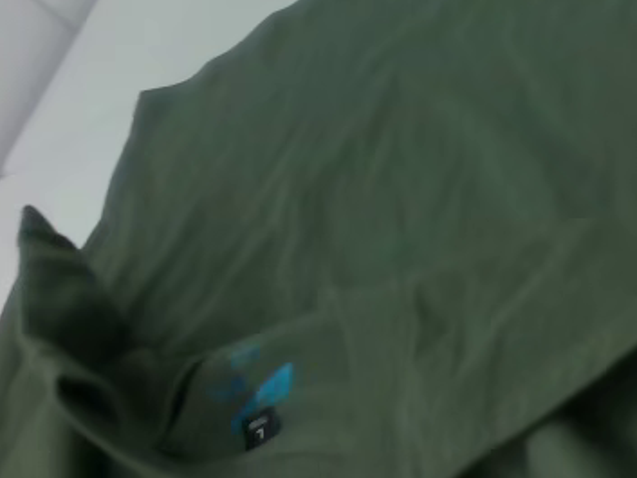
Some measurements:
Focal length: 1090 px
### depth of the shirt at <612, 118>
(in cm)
35.6

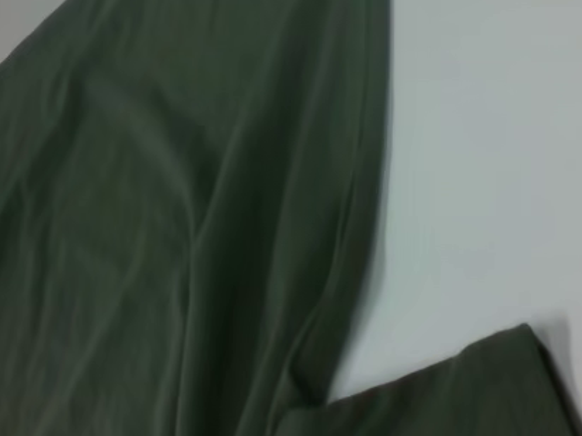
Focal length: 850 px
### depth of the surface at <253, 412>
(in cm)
30.7

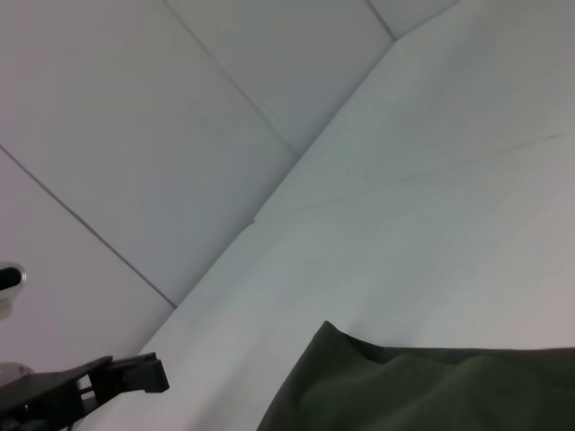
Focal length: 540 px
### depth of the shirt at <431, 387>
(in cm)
35.9

